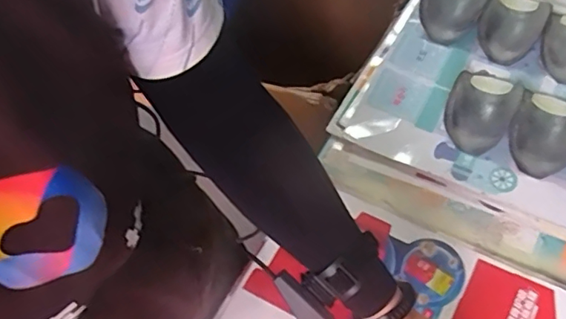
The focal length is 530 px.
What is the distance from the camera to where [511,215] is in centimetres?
70.6

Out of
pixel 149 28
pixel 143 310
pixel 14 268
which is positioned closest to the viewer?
pixel 14 268

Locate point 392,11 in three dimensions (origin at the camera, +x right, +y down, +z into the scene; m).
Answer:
(0.270, -0.359, 1.263)

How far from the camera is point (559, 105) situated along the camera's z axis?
75.2cm

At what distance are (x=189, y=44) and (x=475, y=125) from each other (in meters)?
0.530

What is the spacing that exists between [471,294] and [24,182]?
1.803 feet

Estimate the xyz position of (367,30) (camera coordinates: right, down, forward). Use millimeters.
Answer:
(223, -331, 1352)

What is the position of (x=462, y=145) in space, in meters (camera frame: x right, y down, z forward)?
(0.272, -0.021, 0.765)

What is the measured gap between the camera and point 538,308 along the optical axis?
0.626 m

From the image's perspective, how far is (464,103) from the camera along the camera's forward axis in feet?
2.589

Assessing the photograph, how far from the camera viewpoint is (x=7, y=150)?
0.970 ft

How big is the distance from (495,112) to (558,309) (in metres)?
0.306

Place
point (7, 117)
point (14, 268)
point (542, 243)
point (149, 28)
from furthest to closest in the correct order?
point (542, 243), point (149, 28), point (14, 268), point (7, 117)

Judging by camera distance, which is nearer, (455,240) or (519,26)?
(455,240)

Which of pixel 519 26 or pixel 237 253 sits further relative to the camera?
pixel 519 26

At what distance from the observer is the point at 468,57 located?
844 mm

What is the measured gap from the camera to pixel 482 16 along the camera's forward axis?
849 millimetres

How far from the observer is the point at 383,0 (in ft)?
4.227

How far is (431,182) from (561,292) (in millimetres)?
230

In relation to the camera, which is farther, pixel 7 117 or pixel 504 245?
pixel 504 245

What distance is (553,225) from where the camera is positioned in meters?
0.686

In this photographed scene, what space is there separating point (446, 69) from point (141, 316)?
60.1 centimetres

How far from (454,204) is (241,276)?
31.5 centimetres
